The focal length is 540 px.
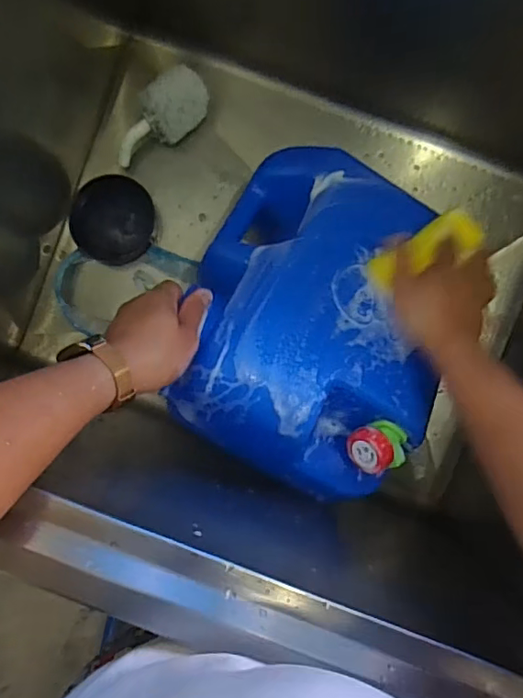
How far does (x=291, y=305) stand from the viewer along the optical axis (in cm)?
46.3

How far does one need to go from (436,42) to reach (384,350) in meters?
0.62

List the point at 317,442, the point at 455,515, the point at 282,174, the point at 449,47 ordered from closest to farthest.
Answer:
the point at 317,442
the point at 282,174
the point at 455,515
the point at 449,47

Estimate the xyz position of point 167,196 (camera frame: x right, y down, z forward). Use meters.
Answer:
(-0.123, -0.198, 0.704)

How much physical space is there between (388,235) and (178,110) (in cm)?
31.2

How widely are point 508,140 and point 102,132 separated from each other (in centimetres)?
62.4

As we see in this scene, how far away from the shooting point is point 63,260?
69.3 centimetres

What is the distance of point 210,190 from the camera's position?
0.71 m

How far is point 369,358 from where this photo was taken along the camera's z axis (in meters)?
0.47

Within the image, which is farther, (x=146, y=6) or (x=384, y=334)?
(x=146, y=6)

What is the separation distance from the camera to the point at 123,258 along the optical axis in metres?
0.69

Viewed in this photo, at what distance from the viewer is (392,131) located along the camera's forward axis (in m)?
0.71

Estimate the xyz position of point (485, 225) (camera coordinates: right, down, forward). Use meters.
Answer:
(0.294, -0.161, 0.720)

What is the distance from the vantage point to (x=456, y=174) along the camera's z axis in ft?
2.33

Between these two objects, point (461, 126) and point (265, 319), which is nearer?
point (265, 319)

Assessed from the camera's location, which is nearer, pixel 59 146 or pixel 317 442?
pixel 317 442

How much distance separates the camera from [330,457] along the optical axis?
497 mm

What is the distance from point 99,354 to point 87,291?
1.216ft

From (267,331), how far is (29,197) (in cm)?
42.9

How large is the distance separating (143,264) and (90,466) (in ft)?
0.95

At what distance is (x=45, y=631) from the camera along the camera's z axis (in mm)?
1126

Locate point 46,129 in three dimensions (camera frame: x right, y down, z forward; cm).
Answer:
(-27.7, -28.1, 69.4)

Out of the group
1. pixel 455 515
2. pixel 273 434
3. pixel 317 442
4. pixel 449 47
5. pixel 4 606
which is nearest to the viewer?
pixel 273 434
